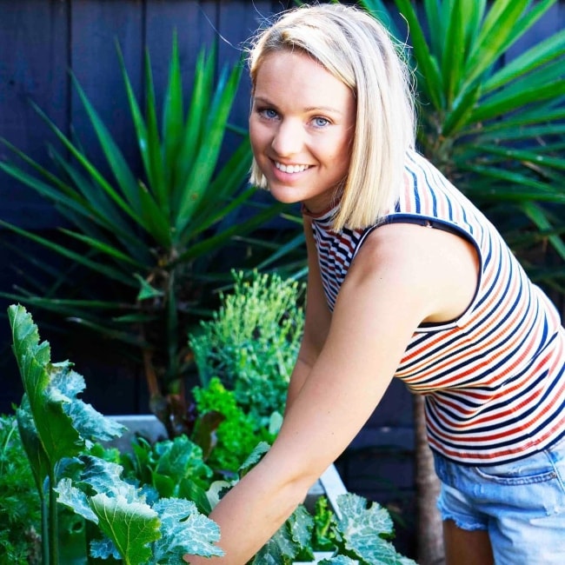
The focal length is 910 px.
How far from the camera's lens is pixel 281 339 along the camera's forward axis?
9.06ft

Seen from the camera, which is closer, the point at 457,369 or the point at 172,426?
the point at 457,369

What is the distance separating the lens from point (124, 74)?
2.94 metres

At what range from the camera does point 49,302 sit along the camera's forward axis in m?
2.89

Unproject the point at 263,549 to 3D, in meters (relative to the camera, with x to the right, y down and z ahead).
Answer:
(-0.03, 0.38, 1.31)

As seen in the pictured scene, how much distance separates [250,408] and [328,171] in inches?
59.7

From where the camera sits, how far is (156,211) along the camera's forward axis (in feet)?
9.22

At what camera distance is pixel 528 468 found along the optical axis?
1.56 m

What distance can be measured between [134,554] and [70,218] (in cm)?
216

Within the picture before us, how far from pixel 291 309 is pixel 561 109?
1.10 metres

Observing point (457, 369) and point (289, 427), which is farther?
point (457, 369)

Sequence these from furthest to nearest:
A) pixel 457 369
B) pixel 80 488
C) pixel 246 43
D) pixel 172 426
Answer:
pixel 246 43, pixel 172 426, pixel 457 369, pixel 80 488

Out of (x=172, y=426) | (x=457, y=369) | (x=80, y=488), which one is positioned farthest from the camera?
(x=172, y=426)

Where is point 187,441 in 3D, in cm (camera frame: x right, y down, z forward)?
(-23, 39, 223)

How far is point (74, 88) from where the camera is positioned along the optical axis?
321 cm

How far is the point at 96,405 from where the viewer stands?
3.39 metres

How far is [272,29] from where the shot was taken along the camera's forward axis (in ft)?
4.70

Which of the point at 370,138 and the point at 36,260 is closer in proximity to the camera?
the point at 370,138

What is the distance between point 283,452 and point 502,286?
481mm

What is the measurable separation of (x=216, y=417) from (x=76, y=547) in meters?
0.96

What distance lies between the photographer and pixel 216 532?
109 centimetres

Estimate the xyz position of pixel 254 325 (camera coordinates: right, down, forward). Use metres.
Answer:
(-0.09, 0.13, 2.75)

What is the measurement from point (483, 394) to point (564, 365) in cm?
17
